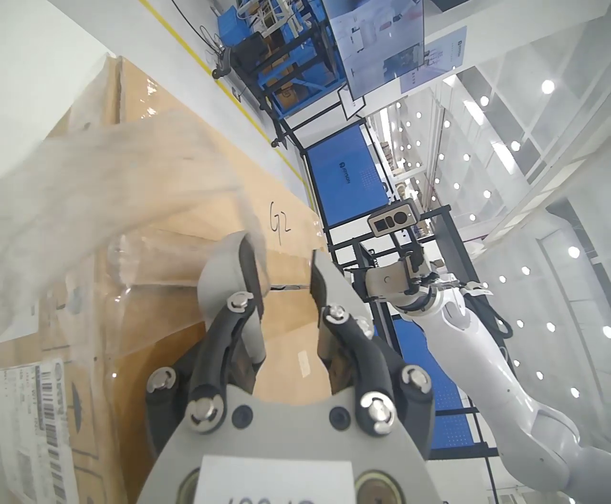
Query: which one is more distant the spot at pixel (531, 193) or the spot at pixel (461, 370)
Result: the spot at pixel (531, 193)
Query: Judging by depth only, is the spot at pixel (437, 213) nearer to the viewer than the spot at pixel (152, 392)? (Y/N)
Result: N
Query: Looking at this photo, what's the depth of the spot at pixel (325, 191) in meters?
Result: 3.61 m
